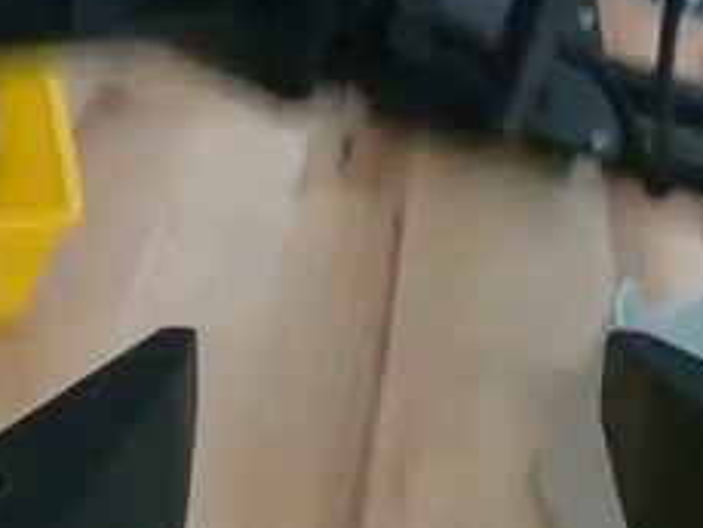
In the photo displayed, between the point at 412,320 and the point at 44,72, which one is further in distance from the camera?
the point at 412,320

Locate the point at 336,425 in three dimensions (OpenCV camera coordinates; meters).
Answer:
(-0.005, 0.051, 0.327)

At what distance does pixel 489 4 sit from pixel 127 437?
102 millimetres

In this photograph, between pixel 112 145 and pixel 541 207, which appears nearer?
pixel 112 145

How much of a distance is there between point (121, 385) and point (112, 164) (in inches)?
11.77

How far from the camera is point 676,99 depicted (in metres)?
0.490

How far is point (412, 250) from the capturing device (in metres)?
0.394

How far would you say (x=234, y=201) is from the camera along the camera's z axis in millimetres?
382

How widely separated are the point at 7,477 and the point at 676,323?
0.927ft

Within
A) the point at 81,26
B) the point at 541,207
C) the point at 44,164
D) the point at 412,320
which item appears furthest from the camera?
the point at 541,207

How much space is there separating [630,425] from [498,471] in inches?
9.45

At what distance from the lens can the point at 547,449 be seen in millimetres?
332

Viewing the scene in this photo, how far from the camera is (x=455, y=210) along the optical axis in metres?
0.418

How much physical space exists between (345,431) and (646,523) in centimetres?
23.2

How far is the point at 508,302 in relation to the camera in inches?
15.33

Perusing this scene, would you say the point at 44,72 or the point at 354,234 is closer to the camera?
the point at 44,72

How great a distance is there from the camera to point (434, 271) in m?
0.389

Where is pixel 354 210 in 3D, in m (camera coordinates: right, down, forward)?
(0.001, -0.022, 0.400)

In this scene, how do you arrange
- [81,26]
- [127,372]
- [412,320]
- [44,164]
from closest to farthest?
[127,372] → [81,26] → [44,164] → [412,320]

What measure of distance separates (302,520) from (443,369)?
8.3cm

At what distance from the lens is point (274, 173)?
401mm

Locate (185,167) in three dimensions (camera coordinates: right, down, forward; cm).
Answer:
(-6.5, -3.8, 38.8)

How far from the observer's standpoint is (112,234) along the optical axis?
353 mm
